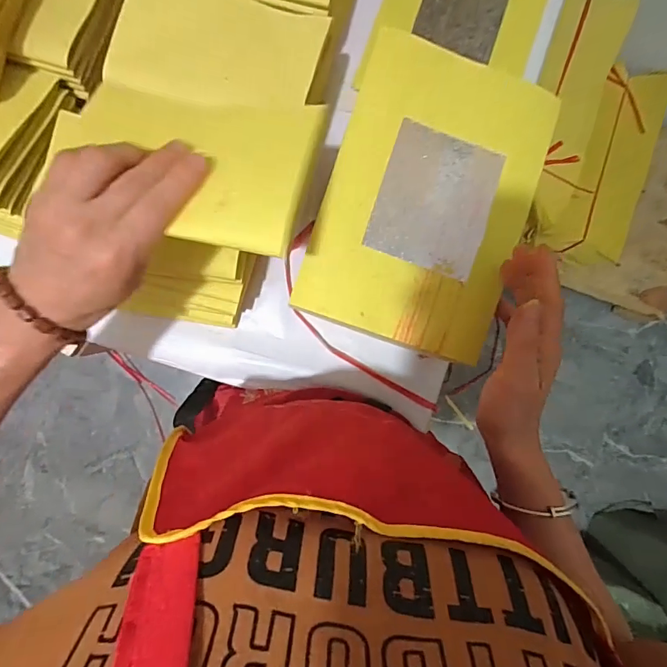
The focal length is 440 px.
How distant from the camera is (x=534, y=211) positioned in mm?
952

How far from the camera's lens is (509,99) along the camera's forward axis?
0.36 m

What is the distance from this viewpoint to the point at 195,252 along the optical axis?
0.35m

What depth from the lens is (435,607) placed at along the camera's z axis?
175mm

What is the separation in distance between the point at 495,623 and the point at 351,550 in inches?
2.40

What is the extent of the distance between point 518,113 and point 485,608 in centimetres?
35.3

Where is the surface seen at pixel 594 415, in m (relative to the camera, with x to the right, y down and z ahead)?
(0.849, 0.267, 1.446)

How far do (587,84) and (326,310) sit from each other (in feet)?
3.15

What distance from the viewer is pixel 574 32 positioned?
3.169ft

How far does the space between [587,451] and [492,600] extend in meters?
1.48

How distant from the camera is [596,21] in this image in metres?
0.92

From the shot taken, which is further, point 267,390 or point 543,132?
point 267,390

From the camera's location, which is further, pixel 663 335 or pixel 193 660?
pixel 663 335

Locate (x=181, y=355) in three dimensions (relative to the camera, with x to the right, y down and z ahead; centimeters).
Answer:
(-14.9, 2.1, 43.6)

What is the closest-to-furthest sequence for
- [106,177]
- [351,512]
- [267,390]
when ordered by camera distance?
1. [351,512]
2. [106,177]
3. [267,390]

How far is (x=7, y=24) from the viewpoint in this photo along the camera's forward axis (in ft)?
1.11

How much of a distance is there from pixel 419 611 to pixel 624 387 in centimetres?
157.6

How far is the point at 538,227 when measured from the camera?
3.133 ft

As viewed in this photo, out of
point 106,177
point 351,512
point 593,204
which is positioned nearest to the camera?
point 351,512

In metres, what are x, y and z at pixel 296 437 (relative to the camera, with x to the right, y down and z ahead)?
(-0.023, 0.065, 0.275)

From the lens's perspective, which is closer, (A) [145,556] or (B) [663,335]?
(A) [145,556]

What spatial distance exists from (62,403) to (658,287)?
5.911ft

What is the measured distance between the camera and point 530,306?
0.28 meters
